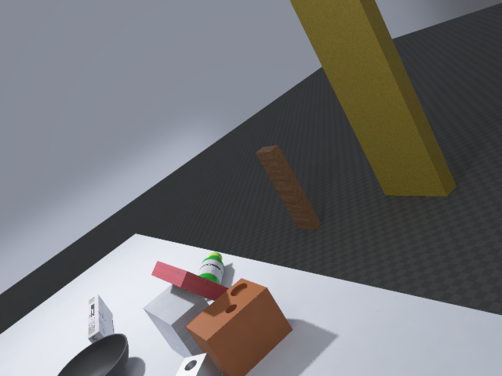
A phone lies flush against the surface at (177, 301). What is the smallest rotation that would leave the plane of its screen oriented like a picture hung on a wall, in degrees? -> 90
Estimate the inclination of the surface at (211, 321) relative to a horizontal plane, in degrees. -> 0
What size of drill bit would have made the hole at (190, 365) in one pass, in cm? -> 2
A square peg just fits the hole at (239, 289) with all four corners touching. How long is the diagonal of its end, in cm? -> 3
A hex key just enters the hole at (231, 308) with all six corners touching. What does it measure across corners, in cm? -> 2
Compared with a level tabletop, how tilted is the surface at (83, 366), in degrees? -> 55
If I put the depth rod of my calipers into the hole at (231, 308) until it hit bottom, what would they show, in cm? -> 1
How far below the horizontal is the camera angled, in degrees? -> 17
